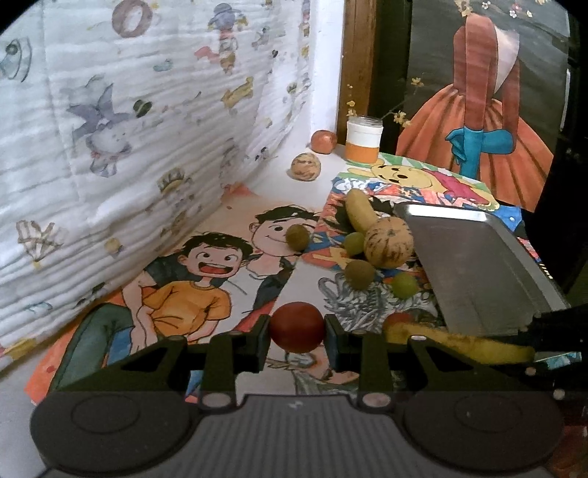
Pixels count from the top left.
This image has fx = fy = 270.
From where the picture was taken, the spot at pixel (x=395, y=85) is about 70.8 cm away.
Looking at the spot at pixel (x=406, y=104) and the spot at pixel (x=289, y=439), the one further back is the spot at pixel (x=406, y=104).
The spot at pixel (x=505, y=220) lies at roughly 38.4 cm from the camera.
